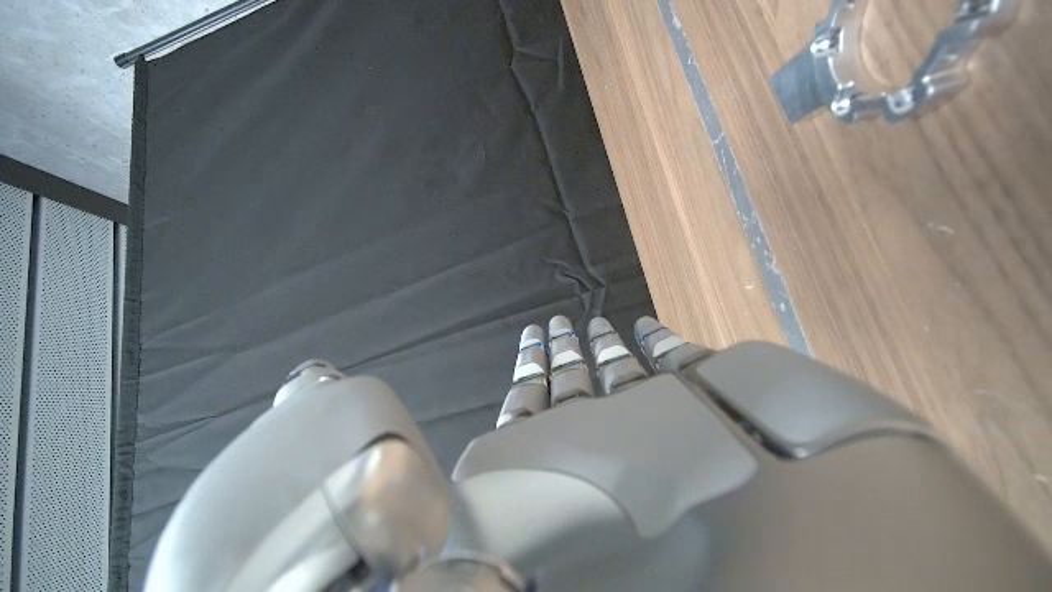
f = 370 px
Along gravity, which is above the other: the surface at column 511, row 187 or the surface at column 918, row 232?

The surface at column 511, row 187

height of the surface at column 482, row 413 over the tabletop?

0.258 metres

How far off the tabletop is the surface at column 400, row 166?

0.320 metres

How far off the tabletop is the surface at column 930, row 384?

0.000 metres

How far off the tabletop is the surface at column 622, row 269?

0.026 metres

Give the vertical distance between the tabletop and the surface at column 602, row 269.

0.052 metres

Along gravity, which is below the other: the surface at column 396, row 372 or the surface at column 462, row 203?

The surface at column 462, row 203

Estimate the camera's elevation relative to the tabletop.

0.144 metres

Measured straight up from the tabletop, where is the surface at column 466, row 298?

0.251 metres

